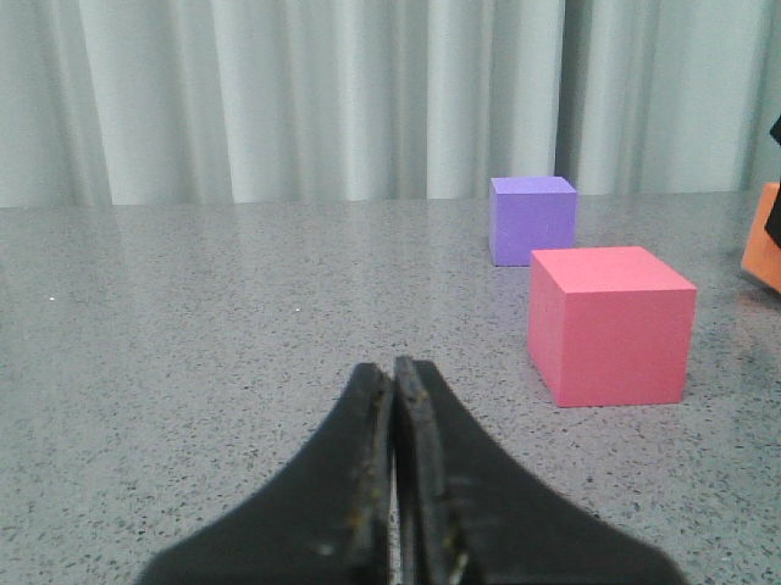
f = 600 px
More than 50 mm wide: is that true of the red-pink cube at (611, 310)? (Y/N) Y
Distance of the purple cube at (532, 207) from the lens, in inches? 18.1 in
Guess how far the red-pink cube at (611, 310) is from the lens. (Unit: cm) 27.2 cm
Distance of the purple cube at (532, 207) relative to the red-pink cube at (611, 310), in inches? 7.8 in
